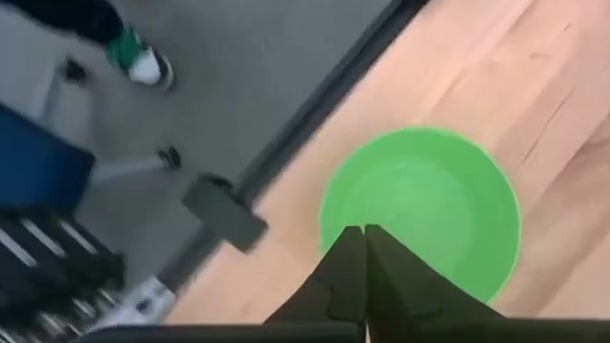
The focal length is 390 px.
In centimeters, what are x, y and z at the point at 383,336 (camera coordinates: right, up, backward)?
(1.6, -3.4, -8.0)

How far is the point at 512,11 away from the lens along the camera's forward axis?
0.895 feet

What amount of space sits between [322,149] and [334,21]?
3.034 ft

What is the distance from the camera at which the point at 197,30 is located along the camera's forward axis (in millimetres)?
1139

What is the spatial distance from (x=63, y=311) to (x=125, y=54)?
934 millimetres

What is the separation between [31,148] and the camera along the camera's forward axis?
589 mm

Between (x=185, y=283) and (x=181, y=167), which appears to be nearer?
(x=185, y=283)

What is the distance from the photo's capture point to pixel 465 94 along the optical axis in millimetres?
274

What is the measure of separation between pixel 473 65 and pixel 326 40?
883mm

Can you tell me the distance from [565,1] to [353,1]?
0.910 metres

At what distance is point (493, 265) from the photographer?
0.234 metres

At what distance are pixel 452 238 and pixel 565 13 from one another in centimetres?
18.1

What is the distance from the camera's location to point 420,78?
0.911 ft

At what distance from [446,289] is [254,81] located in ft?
3.590

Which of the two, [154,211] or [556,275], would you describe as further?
[154,211]

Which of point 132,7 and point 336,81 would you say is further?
point 132,7

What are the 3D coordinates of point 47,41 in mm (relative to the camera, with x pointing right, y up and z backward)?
(-724, 367, -1134)

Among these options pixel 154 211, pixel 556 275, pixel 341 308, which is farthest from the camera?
pixel 154 211

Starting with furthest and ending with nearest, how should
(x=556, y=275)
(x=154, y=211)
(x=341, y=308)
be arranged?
(x=154, y=211)
(x=556, y=275)
(x=341, y=308)

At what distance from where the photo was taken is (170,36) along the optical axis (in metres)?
1.144

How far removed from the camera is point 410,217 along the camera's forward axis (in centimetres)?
27.2

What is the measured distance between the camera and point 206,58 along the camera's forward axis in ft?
3.708

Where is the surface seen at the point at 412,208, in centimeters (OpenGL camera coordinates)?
(7.6, -2.6, -27.2)
